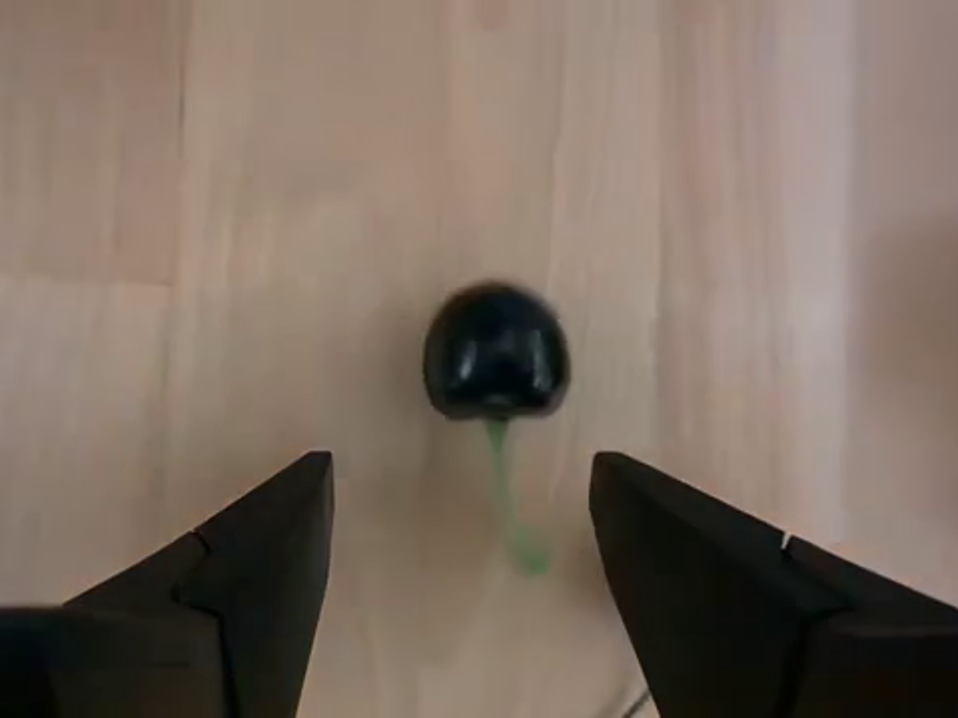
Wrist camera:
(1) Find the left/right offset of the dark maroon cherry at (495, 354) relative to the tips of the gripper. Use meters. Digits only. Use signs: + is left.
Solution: -0.008
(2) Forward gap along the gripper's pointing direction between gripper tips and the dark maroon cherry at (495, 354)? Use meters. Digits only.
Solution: 0.006
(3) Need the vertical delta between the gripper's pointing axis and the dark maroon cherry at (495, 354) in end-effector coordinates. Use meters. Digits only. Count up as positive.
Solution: 0.020
